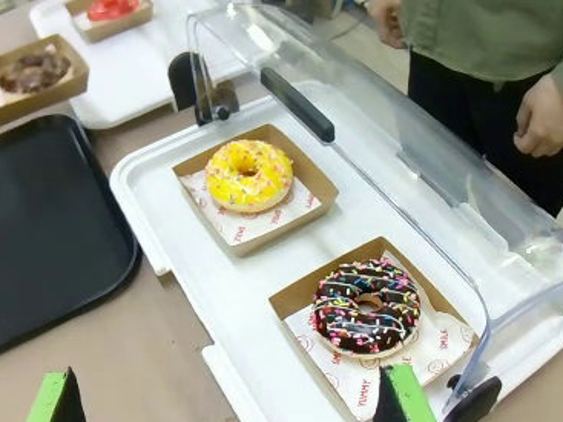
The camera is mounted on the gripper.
What's the camera depth reading for the point at (299, 286)? Reply in plain English.
About 500 mm from the camera.
How far off is the point at (376, 250) from whoever took this picture? Reply in plain English.
Roughly 518 mm from the viewpoint.
Estimate the depth separation of the point at (0, 178) relative to the point at (243, 321). Reply in plain English.
About 168 mm.
How far does the point at (180, 204) lie from the point of view of this shot? Reply in plain English.
About 606 mm from the camera.
I'd like to know the distance between the point at (180, 204) and the point at (376, 250). Reply in plain English.
Looks like 224 mm.
